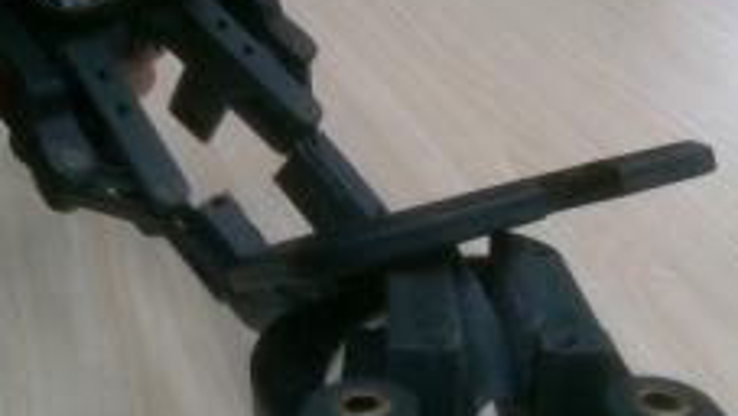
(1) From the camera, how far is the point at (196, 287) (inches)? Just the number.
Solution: 10.5
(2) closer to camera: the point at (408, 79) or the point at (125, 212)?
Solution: point at (125, 212)
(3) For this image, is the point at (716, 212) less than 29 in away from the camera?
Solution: yes
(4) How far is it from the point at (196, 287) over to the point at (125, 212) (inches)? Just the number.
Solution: 3.9
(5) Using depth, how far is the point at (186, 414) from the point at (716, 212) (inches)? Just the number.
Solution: 9.9
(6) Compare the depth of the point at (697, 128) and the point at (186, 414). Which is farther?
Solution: point at (697, 128)
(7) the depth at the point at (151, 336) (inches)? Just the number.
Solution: 9.7
